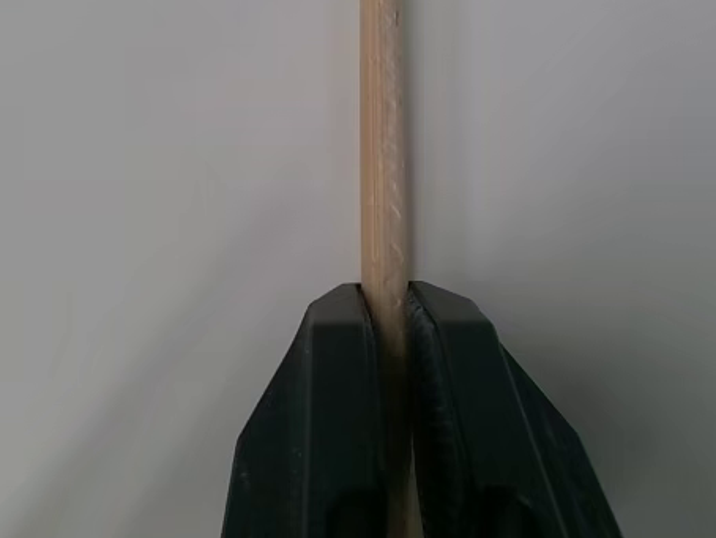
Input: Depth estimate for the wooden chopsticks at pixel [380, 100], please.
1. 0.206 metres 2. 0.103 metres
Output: 2. 0.103 metres
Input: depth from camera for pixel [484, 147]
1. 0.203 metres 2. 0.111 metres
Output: 2. 0.111 metres
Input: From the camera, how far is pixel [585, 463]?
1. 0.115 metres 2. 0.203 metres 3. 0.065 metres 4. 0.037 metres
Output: 3. 0.065 metres
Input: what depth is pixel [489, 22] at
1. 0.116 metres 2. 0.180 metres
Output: 1. 0.116 metres
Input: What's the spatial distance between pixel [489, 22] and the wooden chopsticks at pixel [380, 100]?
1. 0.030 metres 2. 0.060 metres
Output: 1. 0.030 metres
